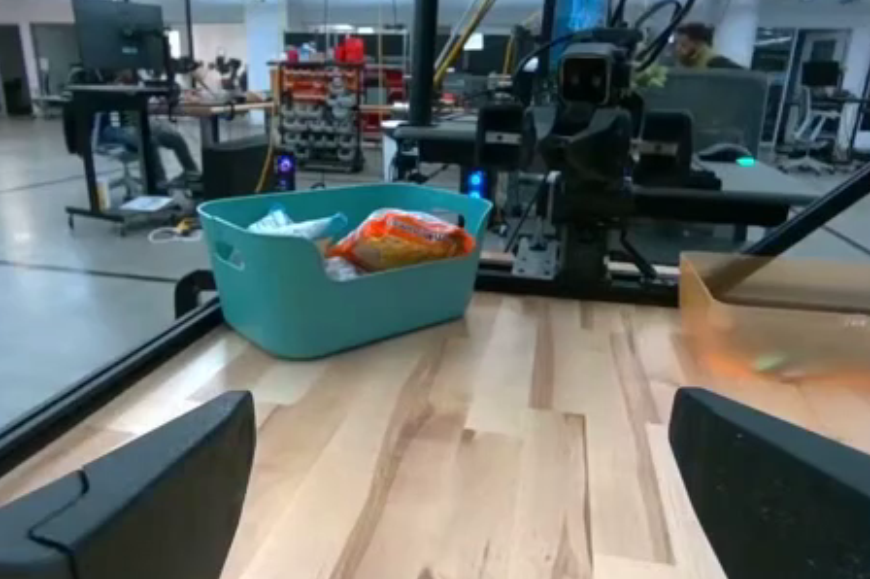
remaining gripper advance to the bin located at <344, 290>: 0.422 metres
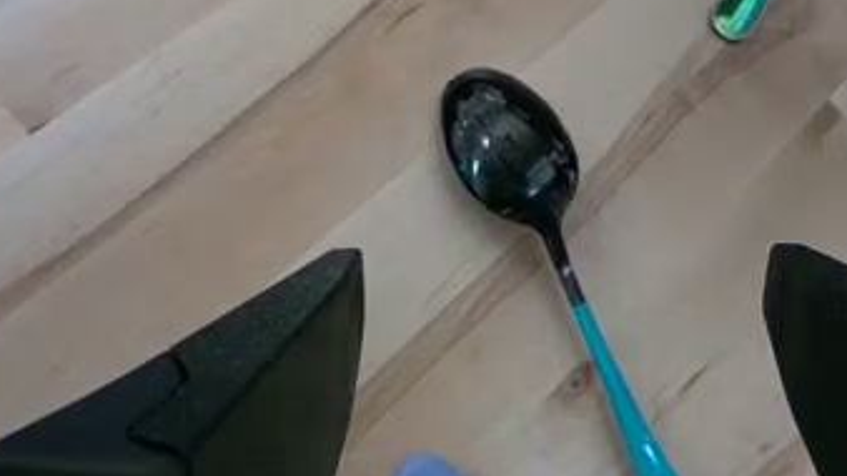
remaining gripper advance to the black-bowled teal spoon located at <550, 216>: 0.150 metres
